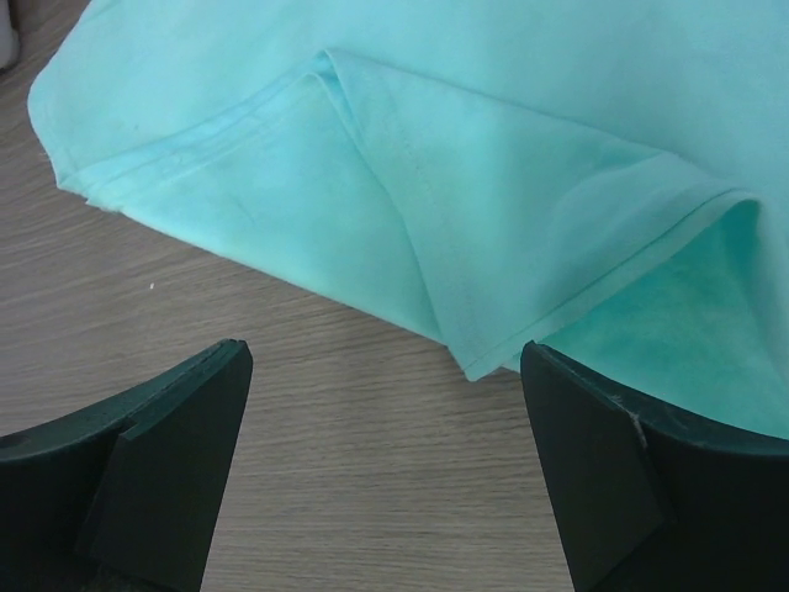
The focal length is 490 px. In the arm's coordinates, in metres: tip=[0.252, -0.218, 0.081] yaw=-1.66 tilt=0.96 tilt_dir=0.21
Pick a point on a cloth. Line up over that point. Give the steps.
Cloth: at (497, 175)
Going straight down, the gripper lands at: (441, 345)
Offset right in the image ≈ 0.024 m
Offset up in the image ≈ 0.070 m
Image right, in the arm's axes = (cos(yaw), sin(yaw)) = (cos(-1.66), sin(-1.66)) = (-0.089, -0.996)
Image up, in the arm's axes = (-sin(yaw), cos(yaw)) = (0.996, -0.089)
Move = offset right × image right + offset up × image up = 0.024 × (-0.089, -0.996) + 0.070 × (0.996, -0.089) = (0.068, -0.030) m
New position = tip + move = (0.252, -0.218) + (0.068, -0.030) = (0.320, -0.248) m
Length of the move = √(0.068² + (-0.030)²) = 0.074 m
Lined up to begin with (within 0.02 m)? 0.074 ≥ 0.02, so no
